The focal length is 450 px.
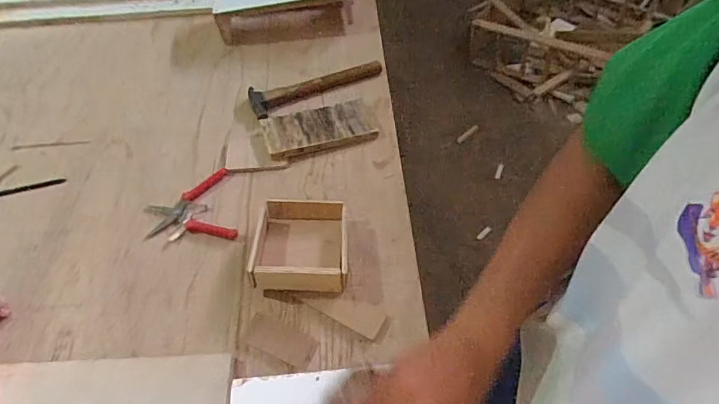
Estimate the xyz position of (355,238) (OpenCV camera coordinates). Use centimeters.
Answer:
(-0.8, 6.3, 77.6)

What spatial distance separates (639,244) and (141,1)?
1365 millimetres

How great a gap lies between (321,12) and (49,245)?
778 mm

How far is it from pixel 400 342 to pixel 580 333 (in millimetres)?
357

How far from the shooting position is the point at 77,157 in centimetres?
92.2

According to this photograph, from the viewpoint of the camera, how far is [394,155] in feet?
2.862

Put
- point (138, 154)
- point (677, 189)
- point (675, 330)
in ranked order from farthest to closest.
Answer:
1. point (138, 154)
2. point (677, 189)
3. point (675, 330)

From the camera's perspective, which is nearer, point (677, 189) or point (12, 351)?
point (677, 189)

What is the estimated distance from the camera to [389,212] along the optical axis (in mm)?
807

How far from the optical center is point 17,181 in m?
0.891

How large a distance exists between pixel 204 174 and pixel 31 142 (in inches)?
16.56

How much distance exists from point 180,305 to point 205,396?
0.546ft

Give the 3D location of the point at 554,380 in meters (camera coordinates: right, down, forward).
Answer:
(0.154, 0.141, 0.364)

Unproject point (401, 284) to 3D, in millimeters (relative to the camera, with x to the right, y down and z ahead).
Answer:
(67, 132, 730)

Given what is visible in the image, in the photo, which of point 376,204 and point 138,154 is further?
point 138,154

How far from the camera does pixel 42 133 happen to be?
37.82 inches

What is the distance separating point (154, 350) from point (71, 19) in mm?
1031

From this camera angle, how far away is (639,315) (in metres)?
0.269

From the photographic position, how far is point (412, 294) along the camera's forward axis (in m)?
0.719

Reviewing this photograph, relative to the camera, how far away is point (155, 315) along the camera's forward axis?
0.709 metres

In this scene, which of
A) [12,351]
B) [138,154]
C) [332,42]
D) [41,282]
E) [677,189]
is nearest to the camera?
[677,189]

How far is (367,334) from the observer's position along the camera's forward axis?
678 millimetres
